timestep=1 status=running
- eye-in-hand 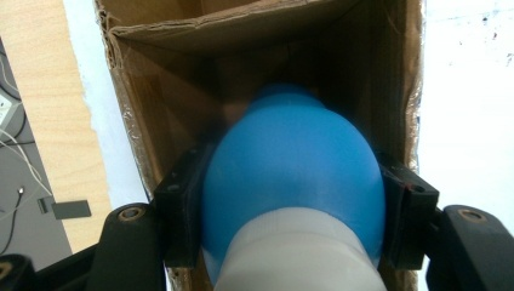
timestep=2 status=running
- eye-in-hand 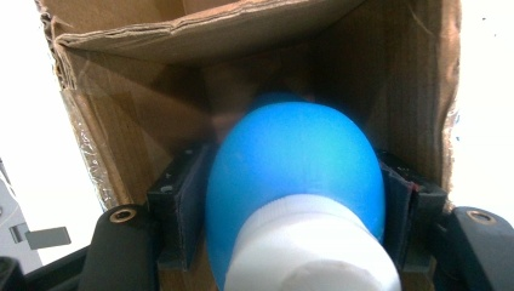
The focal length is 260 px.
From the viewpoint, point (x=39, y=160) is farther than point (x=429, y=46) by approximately 7.6 in.
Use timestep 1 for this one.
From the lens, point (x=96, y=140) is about 11.4 in away.
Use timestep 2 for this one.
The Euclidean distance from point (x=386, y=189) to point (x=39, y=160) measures 12.5 in.
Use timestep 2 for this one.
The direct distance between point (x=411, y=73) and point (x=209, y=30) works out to 2.4 in.
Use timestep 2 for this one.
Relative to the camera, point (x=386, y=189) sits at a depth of 3.1 in.
